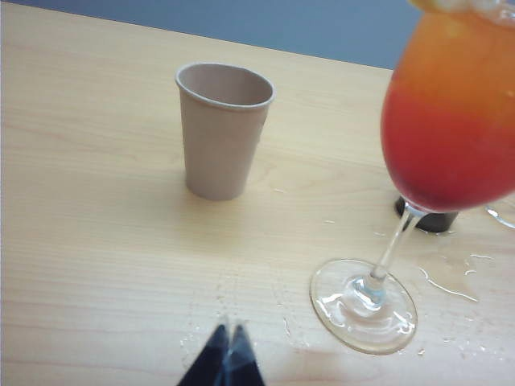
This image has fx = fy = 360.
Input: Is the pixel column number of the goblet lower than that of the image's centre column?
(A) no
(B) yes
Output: A
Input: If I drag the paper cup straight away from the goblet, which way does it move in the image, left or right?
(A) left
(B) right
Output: A
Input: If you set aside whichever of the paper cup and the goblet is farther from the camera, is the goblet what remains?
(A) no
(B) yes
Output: B
